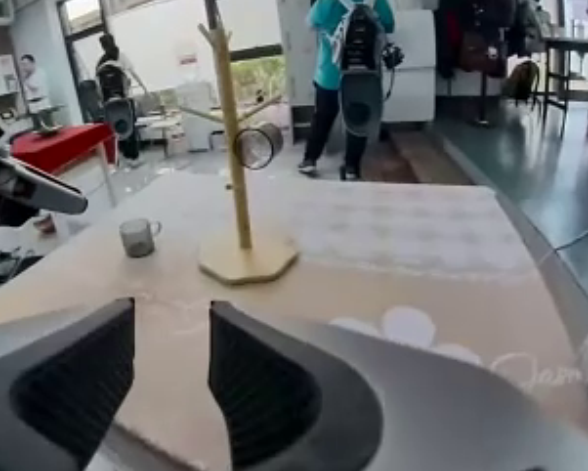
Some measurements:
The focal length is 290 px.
- Point to a tree, then give the depth in feet.
- (241,194), 1.4 ft
- What's the depth of the surface at (288,229) in this frame? Reply in plain English.
- I'd estimate 1.7 ft.
